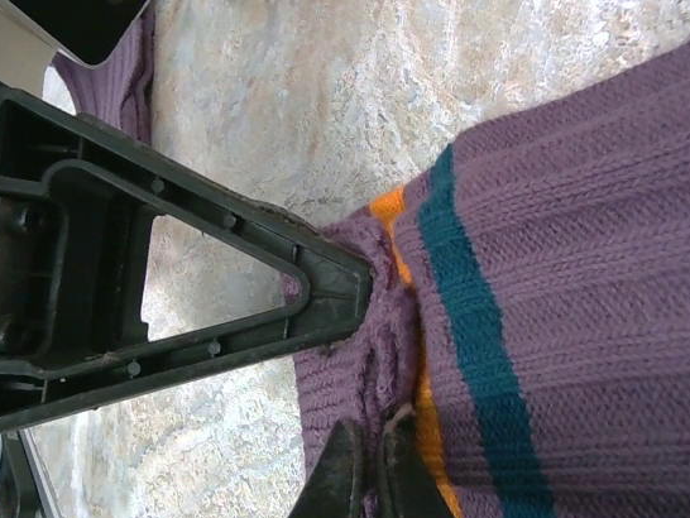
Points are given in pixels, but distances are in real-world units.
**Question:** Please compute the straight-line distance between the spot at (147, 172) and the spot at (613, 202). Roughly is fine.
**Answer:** Around 85 millimetres.

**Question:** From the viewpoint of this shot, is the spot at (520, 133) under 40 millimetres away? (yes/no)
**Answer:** No

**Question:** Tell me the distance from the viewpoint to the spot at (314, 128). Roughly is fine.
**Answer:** Roughly 147 millimetres from the viewpoint.

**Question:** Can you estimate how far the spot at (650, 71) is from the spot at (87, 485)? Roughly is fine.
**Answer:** Roughly 282 millimetres in a straight line.

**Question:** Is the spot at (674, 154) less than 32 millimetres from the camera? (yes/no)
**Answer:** No

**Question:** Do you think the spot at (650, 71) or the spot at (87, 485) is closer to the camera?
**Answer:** The spot at (650, 71), it seems.

